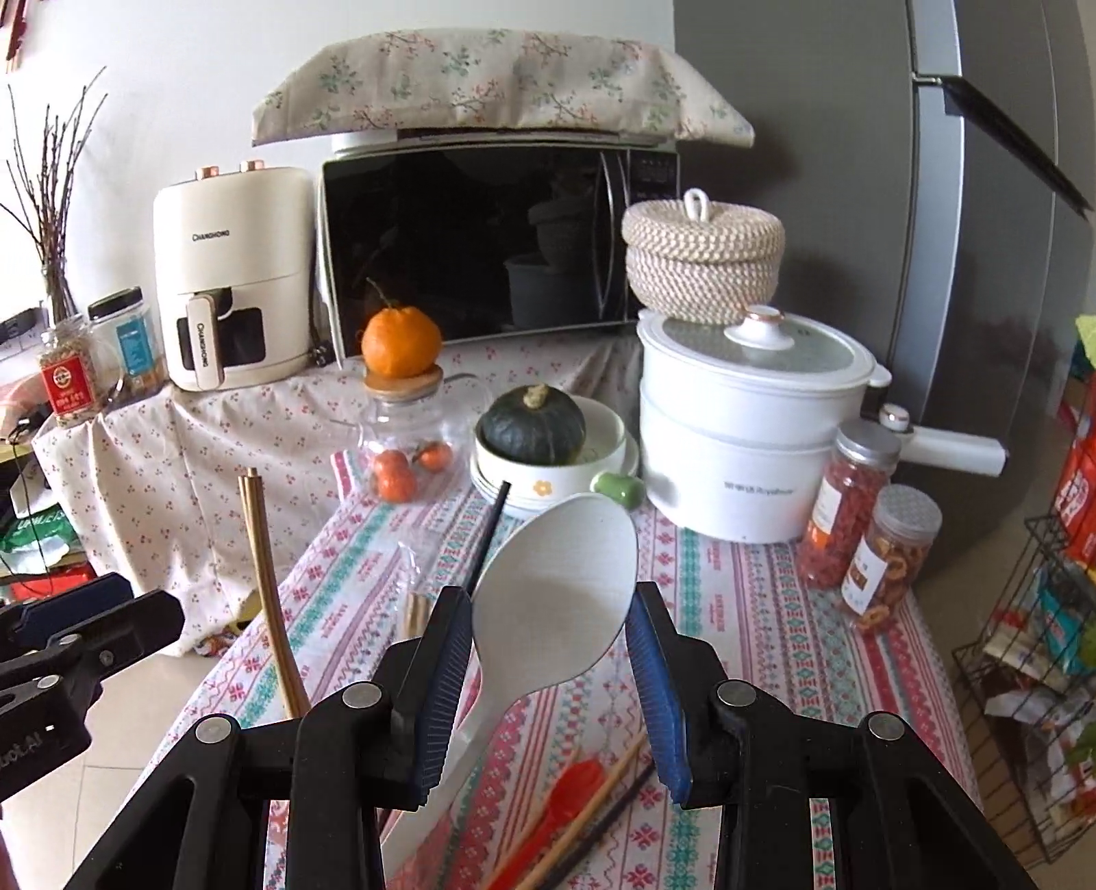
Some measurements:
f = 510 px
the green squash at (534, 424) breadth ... 76 mm
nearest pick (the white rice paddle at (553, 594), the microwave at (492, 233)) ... The white rice paddle
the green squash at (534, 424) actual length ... 107 mm
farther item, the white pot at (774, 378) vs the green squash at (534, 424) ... The green squash
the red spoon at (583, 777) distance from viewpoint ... 269 mm
